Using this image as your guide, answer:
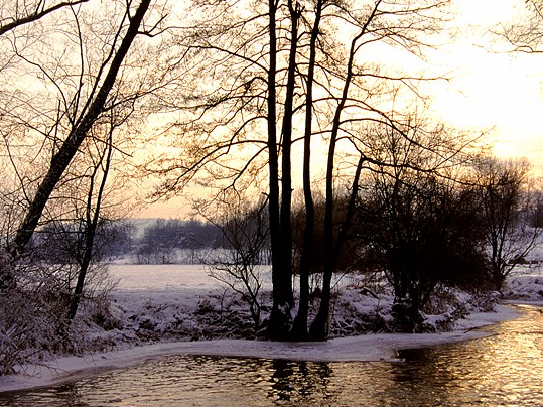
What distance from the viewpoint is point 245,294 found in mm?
21952

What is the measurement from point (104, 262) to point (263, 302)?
7047mm

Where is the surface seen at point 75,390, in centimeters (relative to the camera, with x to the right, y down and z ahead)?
(-376, 358, 1246)

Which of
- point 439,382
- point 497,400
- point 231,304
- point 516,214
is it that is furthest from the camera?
point 516,214

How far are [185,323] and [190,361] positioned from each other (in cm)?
529

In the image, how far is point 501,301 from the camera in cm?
4174

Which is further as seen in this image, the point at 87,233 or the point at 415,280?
the point at 415,280

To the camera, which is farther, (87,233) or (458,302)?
(458,302)

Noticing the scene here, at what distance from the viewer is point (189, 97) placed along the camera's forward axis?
64.7 ft

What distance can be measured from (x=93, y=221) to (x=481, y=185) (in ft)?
36.7

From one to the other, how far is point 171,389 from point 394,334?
11.8 metres

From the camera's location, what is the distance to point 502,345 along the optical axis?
19820mm

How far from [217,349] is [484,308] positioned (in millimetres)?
19449

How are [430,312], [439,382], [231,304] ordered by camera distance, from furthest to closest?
[430,312]
[231,304]
[439,382]

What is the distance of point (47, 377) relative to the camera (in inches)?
540

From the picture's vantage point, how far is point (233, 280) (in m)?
25.3

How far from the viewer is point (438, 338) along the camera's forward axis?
21.6 metres

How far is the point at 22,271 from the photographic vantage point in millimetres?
12749

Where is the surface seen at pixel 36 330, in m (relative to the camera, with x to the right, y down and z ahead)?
(-4.63, 2.51, 12.84)

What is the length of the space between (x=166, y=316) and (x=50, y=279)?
357 inches

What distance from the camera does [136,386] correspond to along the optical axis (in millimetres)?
12971

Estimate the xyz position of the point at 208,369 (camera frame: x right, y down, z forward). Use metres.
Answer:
(-1.49, 3.90, 15.18)

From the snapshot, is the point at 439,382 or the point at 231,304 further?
the point at 231,304
